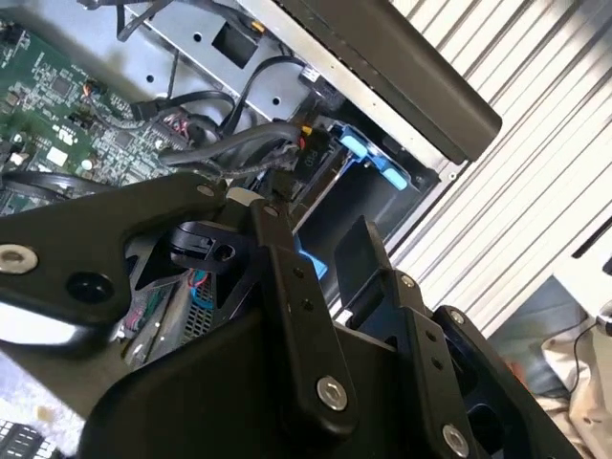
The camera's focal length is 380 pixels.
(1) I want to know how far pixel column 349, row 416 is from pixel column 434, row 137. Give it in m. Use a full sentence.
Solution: Taking depth into account, pixel column 349, row 416 and pixel column 434, row 137 are 0.173 m apart.
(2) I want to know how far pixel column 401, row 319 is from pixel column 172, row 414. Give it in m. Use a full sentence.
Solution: Taking depth into account, pixel column 401, row 319 and pixel column 172, row 414 are 0.062 m apart.
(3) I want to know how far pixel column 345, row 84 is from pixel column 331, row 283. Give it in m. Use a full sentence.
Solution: Taking depth into account, pixel column 345, row 84 and pixel column 331, row 283 are 0.129 m apart.
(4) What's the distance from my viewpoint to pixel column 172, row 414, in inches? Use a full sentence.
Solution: Pixel column 172, row 414 lies at roughly 2.2 in from the camera.
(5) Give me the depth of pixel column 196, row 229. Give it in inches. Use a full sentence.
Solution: Along the camera's viewing axis, pixel column 196, row 229 is 3.9 in out.
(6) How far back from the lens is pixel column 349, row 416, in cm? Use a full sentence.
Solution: From where the picture was taken, pixel column 349, row 416 is about 6.2 cm away.
